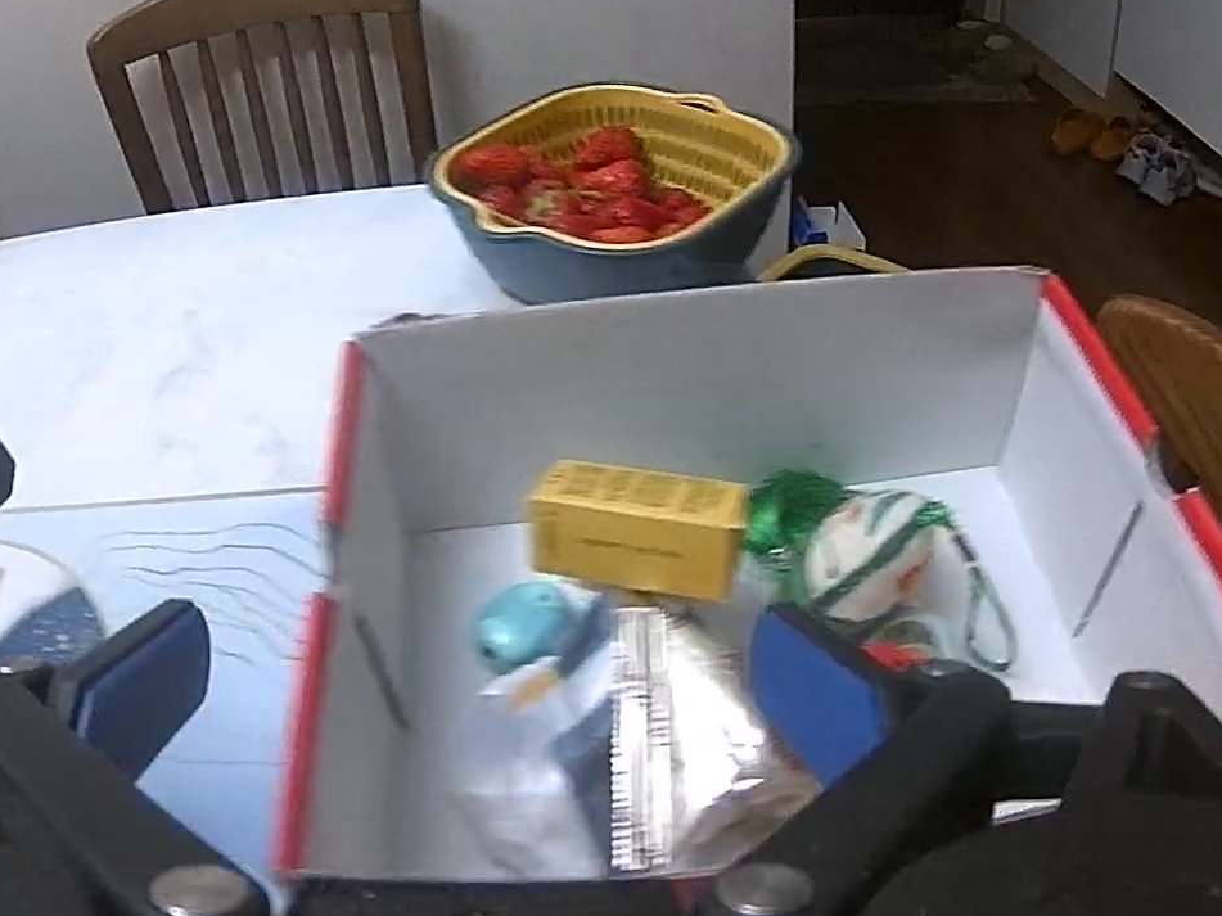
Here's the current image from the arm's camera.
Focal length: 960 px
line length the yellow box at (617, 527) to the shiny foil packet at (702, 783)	9cm.
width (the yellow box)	4cm.
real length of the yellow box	7cm.
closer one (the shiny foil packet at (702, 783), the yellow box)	The shiny foil packet.
